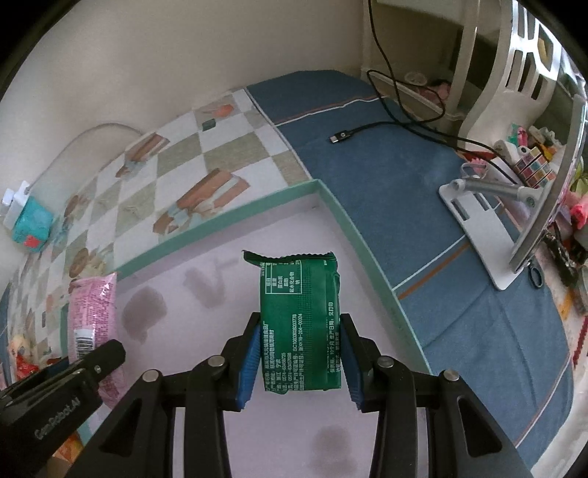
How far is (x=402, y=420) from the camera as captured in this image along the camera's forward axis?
0.150 ft

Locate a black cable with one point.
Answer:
[341, 138]

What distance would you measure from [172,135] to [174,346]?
28.5 centimetres

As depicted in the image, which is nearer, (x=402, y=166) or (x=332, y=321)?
(x=332, y=321)

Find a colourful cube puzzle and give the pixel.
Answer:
(532,169)

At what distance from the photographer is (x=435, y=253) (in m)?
0.156

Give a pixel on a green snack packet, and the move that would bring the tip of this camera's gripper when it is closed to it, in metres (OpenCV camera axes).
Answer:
[294,287], offset (-0.003, -0.023, -0.020)

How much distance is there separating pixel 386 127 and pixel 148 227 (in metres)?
0.288

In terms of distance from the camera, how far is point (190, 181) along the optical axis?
0.209 meters

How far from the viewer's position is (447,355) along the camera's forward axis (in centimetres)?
12.5

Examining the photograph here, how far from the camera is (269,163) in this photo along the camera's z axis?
0.673 feet

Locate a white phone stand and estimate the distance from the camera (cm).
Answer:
[477,217], 16.2 cm

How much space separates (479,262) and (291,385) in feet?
0.580

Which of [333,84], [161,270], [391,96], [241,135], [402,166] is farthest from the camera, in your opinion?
[333,84]

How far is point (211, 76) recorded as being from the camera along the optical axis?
26.2 centimetres

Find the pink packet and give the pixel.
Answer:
(92, 305)

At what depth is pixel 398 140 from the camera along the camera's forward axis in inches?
8.30

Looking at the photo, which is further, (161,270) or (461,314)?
(161,270)

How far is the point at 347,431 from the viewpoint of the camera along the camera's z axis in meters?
0.110

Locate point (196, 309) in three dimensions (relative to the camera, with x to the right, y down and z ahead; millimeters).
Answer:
(-76, 37, 153)

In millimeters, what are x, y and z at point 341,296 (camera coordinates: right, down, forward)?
(29, 25, 148)

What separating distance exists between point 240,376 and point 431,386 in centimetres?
6.9
